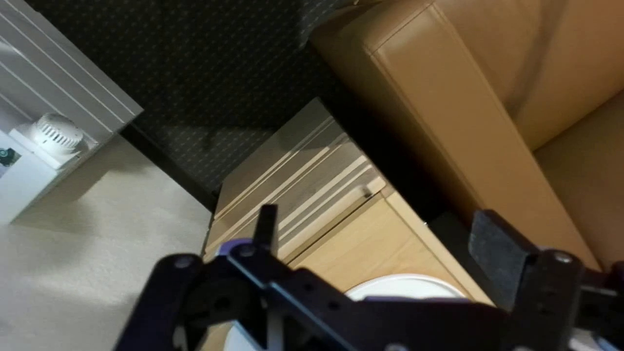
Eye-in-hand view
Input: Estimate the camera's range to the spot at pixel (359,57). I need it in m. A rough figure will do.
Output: Approximately 0.49 m.
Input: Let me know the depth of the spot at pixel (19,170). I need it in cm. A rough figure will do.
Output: Roughly 52 cm.
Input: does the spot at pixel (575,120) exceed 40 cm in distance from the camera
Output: Yes.
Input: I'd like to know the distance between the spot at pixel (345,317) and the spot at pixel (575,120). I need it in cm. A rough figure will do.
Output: The distance is about 98 cm.
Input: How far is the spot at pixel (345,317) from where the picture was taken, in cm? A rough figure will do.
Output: 8 cm from the camera.
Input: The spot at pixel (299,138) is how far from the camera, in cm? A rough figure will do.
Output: About 90 cm.
